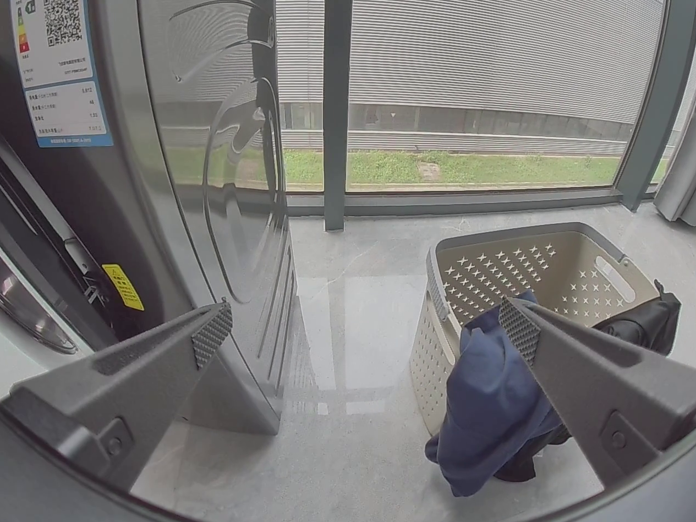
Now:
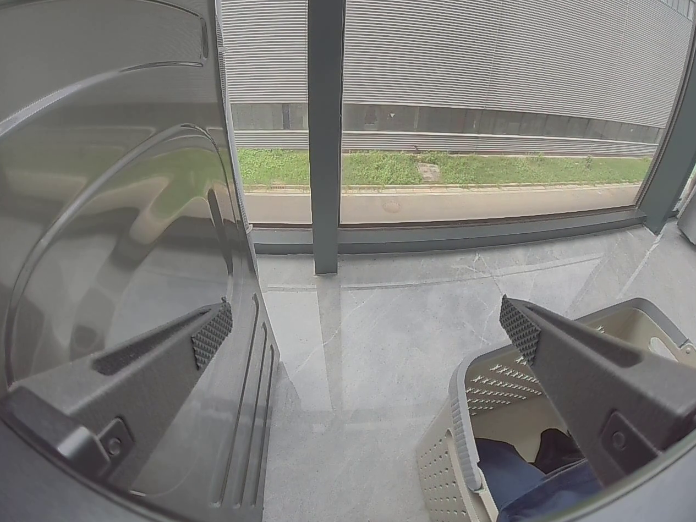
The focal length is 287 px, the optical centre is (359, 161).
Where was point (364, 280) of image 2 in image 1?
[366, 235]
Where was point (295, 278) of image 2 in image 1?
[308, 233]
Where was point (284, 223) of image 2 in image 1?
[297, 190]
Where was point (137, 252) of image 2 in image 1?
[246, 135]
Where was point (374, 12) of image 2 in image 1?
[377, 14]
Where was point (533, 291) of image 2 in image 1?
hidden
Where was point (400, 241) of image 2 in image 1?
[396, 205]
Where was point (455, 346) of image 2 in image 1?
hidden
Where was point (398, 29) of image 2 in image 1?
[393, 29]
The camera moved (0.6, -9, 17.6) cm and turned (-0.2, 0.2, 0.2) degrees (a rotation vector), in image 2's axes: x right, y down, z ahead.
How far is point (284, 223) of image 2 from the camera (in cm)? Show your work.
In image 1: (297, 190)
Lens distortion: small
Corrected for the turn = (297, 190) rotated by (0.2, -0.2, -0.2) degrees = (296, 189)
Shift in y = 189 - 223 = -34 px
Pixels from centre = 189 - 161 = 28 px
Depth = (focal length · move down - pixels from centre · move ahead) / shift = (287 · (-9) - 28 · 17.6) / (-34) = (-2583 - 492.8) / (-34) = -3075.8 / (-34) = 90.5 cm
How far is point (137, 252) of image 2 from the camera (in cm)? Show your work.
In image 1: (246, 135)
Lens distortion: too large to triangulate
Depth ≈ 15.1 cm
